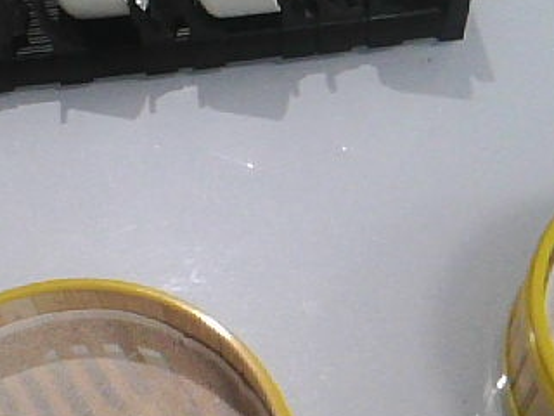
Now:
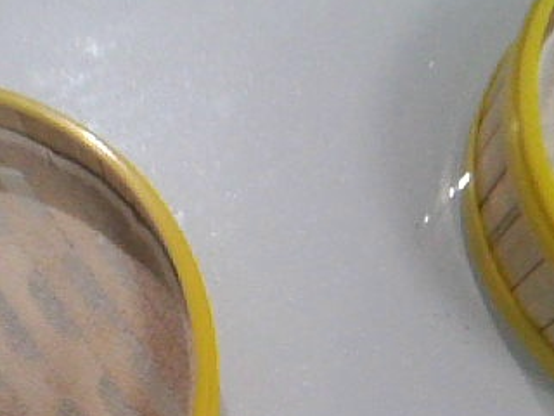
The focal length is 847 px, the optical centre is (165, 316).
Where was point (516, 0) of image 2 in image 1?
[541, 234]
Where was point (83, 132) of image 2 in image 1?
[208, 319]
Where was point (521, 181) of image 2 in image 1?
[537, 364]
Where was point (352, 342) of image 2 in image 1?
out of view
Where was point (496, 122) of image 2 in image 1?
[519, 322]
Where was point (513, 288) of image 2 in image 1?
out of view
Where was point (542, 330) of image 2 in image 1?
out of view
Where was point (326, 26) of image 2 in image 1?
[391, 250]
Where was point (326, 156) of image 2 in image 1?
[392, 345]
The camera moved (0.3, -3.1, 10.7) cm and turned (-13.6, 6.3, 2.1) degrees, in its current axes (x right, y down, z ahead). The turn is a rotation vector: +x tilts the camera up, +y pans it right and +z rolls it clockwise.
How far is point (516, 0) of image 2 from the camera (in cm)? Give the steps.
Match in image 1: (541, 234)
Lens distortion: small
Corrected for the turn = (541, 234) rotated by (13.6, -6.3, -2.1) degrees = (444, 18)
Disparity in x = 444 − 516 = -72 px
Pixels from centre = 444 − 165 = 279 px
Depth = (focal length × move right − pixels from centre × move ahead) ÷ disparity = (847 × 0.3 − 279 × 10.7) ÷ (-72) = (254.1 − 2985.3) ÷ (-72) = -2731.2 ÷ (-72) = 37.9 cm
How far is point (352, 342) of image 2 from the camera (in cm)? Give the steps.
Match in image 1: out of view, so can't triangulate
Estimated depth ≈ 33.0 cm
